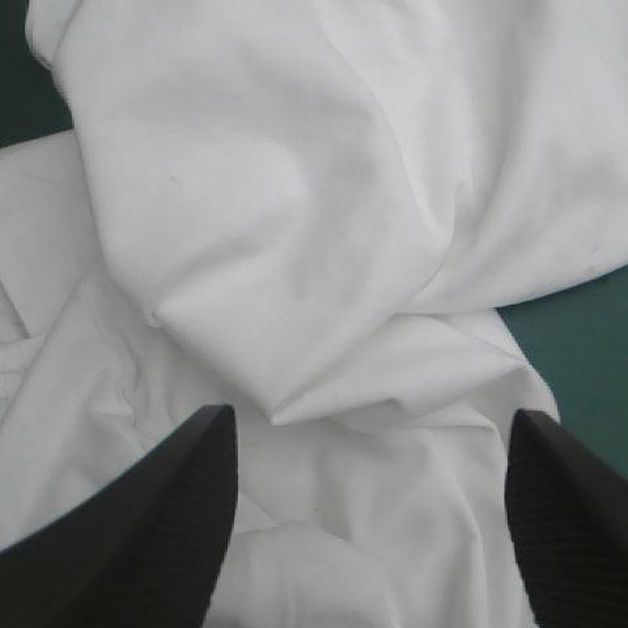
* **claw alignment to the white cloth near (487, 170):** Right: 4 cm; up: 3 cm
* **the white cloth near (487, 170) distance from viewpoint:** 24 cm
